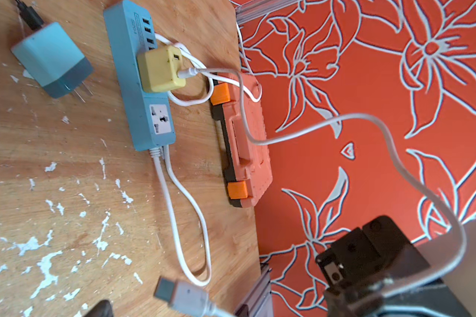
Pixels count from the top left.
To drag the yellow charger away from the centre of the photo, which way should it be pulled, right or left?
left
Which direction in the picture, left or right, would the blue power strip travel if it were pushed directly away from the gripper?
left
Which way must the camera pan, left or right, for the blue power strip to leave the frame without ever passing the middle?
right
